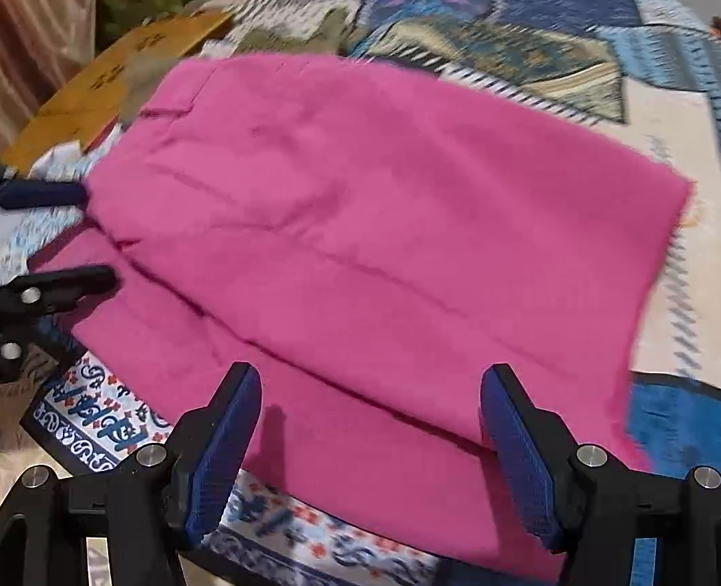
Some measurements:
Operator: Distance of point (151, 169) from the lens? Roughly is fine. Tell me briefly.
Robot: Close to 21 centimeters.
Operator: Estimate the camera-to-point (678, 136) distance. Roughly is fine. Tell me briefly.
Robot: Somewhere near 26 centimeters.
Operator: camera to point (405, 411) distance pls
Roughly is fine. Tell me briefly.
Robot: Roughly 14 centimeters from the viewpoint.
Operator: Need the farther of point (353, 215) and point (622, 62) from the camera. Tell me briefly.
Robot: point (622, 62)
